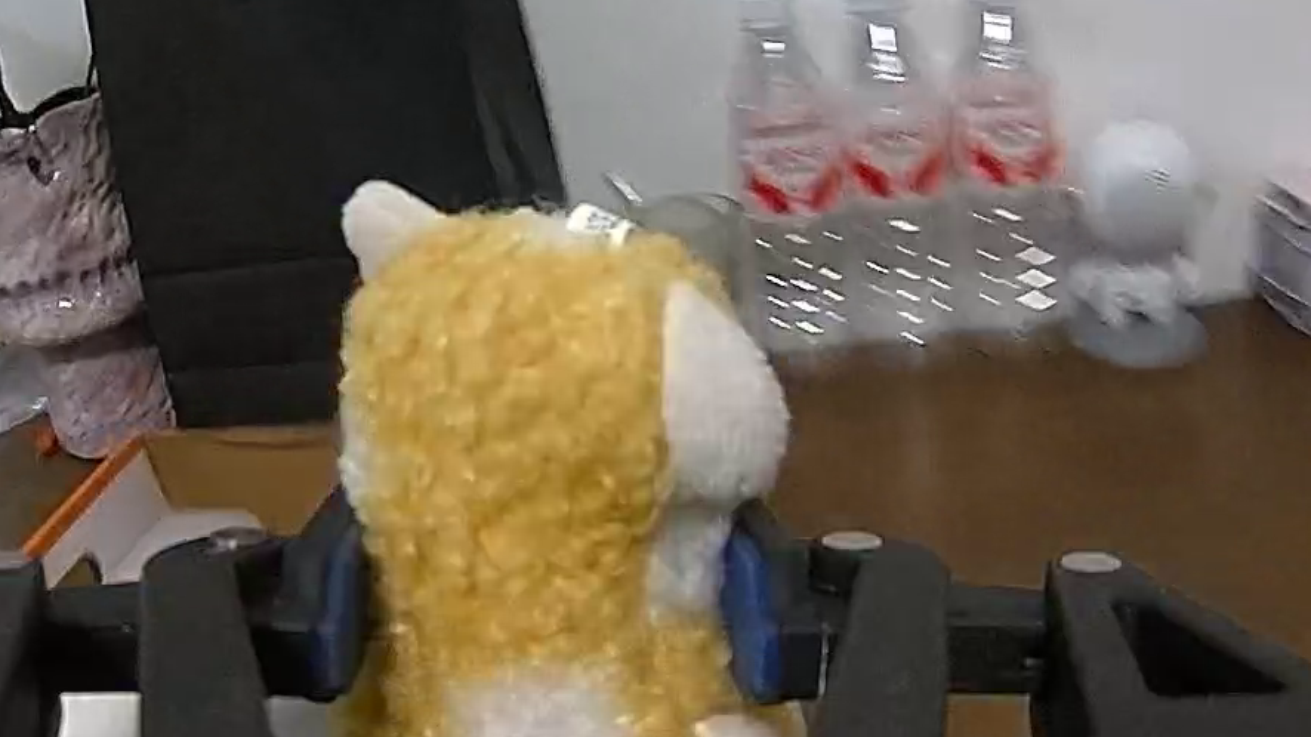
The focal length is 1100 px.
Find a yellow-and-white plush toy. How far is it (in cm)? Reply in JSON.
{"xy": [543, 468], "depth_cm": 10.3}
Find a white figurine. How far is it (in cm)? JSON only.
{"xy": [1143, 261], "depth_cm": 56.0}
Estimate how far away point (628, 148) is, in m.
0.663
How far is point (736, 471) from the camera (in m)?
0.107
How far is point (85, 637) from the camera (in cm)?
8.8
